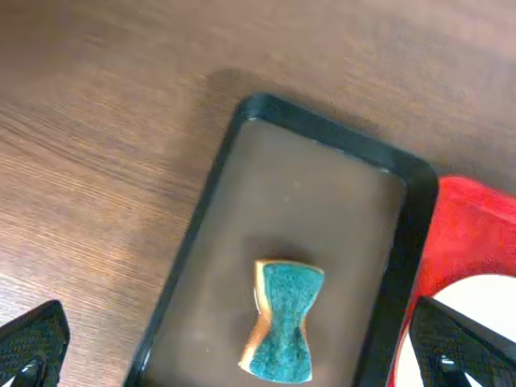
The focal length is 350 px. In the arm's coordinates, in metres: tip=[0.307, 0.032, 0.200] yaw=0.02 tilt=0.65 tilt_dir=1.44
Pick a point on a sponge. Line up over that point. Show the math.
Sponge: at (275, 359)
Spot straight below the gripper: (212, 278)
Offset right in the image ~ 0.049 m
Offset up in the image ~ -0.060 m
Image right, in the arm's axes = (cos(yaw), sin(yaw)) = (cos(0.02), sin(0.02)) = (1.000, 0.020)
Image up, in the arm's axes = (-sin(yaw), cos(yaw)) = (-0.020, 1.000)
Move = offset right * image right + offset up * image up = 0.049 * (1.000, 0.020) + (-0.060) * (-0.020, 1.000) = (0.050, -0.059) m
Goal = tip + move = (0.307, 0.032) + (0.050, -0.059) = (0.357, -0.027) m
Distance to move = sqrt(0.050**2 + (-0.059)**2) = 0.077 m
Lined up already (within 0.02 m)? 0.077 >= 0.02, so no
